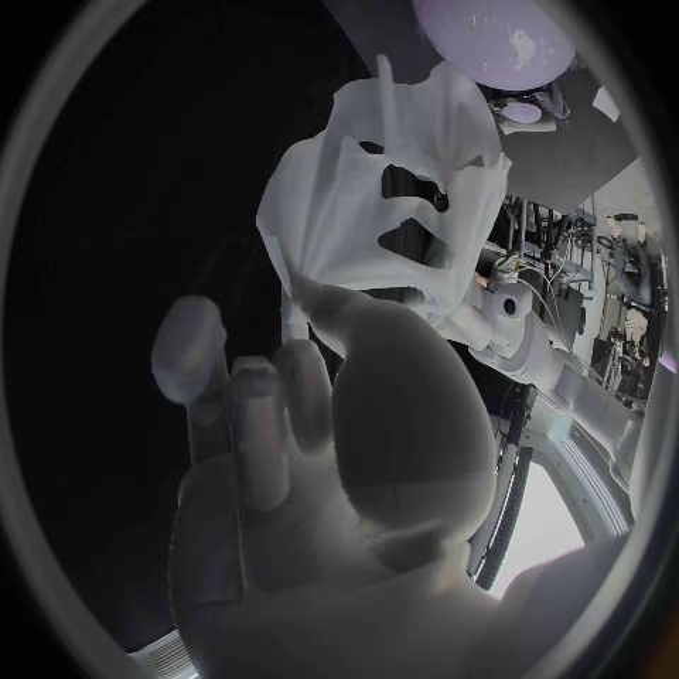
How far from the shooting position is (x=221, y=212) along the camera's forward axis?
379mm

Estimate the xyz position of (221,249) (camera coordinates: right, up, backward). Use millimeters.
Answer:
(-279, 177, -406)

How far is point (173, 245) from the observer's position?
30.7 cm

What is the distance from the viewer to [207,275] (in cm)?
39.1

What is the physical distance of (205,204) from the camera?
34.0 cm

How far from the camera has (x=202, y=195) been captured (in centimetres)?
32.8

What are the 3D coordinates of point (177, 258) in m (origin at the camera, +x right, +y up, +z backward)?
(-0.344, 0.142, -0.322)

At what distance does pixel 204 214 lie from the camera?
0.345 meters

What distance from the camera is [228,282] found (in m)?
0.445

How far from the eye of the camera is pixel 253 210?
45.2 centimetres

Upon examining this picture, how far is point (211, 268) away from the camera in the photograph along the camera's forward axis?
396 mm

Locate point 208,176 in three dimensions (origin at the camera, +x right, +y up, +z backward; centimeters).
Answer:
(-28.8, 30.0, -32.1)
